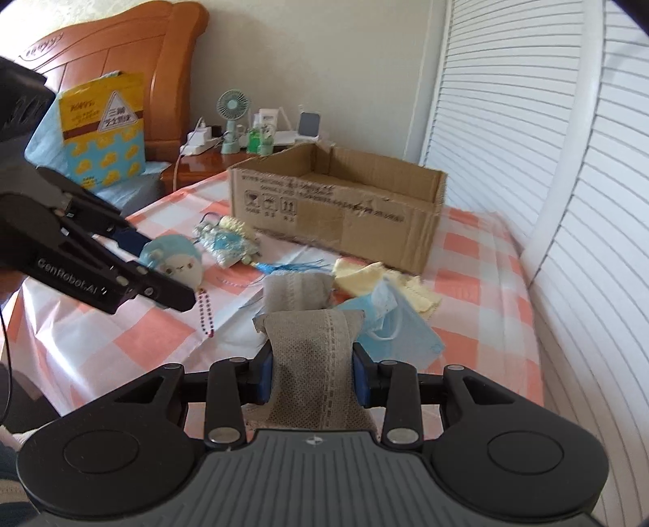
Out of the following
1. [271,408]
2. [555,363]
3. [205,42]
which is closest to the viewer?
[271,408]

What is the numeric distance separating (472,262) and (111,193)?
82.7 cm

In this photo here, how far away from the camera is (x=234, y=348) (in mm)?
228

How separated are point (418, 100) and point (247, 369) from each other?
1143mm

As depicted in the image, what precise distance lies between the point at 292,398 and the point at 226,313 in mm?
156

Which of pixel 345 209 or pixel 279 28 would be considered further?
pixel 279 28

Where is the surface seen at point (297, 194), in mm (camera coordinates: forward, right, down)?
(327, -18, -93)

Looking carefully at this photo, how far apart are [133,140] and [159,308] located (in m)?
0.707

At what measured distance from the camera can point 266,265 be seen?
12.29 inches

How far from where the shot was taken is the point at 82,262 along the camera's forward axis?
0.108 m

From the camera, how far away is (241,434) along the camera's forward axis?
5.6cm

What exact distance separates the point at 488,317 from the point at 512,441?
269mm

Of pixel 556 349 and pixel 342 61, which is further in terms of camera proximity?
pixel 342 61

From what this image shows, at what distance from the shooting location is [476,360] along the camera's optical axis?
0.754 ft

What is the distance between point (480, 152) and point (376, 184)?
336mm

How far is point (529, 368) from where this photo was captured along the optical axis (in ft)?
0.723

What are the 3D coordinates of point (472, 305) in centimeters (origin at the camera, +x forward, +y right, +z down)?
(29.0, 16.9, 3.0)

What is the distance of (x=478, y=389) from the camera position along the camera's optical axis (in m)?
0.074

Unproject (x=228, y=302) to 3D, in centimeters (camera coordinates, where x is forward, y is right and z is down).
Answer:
(27.0, -7.9, 2.3)

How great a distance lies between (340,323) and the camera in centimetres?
13.2

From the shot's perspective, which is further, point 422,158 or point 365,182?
point 422,158

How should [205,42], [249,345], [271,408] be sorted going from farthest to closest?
1. [205,42]
2. [249,345]
3. [271,408]

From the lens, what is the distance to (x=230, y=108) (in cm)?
81.8
